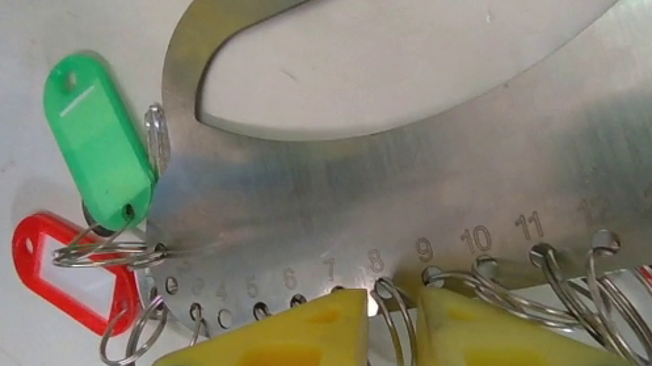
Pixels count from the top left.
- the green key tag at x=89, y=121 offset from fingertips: left by 7.7cm, up by 1.6cm, forward by 4.8cm
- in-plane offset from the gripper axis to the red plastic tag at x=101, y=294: left by 7.8cm, down by 2.9cm
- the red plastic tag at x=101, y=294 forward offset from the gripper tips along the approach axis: 3.3cm
